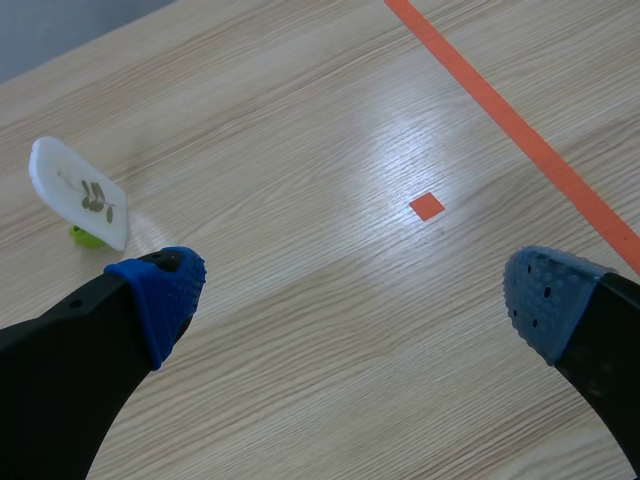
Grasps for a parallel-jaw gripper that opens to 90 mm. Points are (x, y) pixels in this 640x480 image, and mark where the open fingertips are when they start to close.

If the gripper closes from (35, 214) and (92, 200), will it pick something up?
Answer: Yes

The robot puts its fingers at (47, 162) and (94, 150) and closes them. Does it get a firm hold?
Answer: Yes

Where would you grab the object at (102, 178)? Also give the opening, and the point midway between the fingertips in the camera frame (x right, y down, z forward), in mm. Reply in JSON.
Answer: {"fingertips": [[62, 233], [75, 136]], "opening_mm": 86, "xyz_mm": [-192, -49, 294]}

